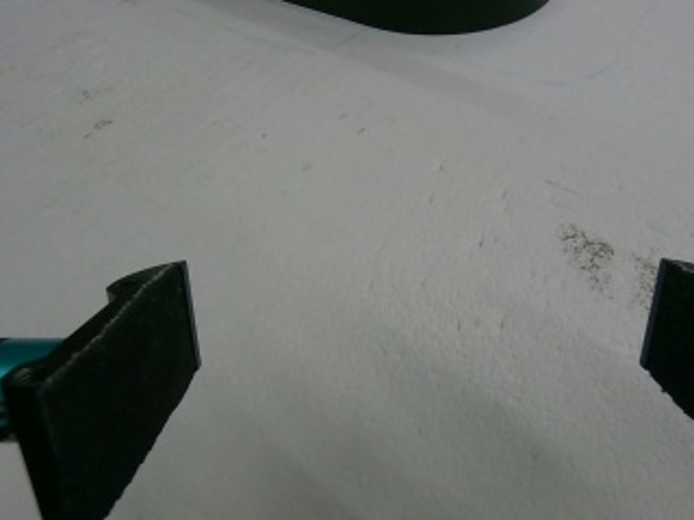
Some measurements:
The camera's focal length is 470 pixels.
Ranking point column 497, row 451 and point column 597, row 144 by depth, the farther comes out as point column 597, row 144.
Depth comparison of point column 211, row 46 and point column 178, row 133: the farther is point column 211, row 46.
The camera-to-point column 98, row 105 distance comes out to 9.6 inches.
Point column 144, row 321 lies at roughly 3.0 inches from the camera.
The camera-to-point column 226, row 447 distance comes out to 5.2 inches.
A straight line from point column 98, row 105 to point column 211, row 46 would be 2.8 inches long.
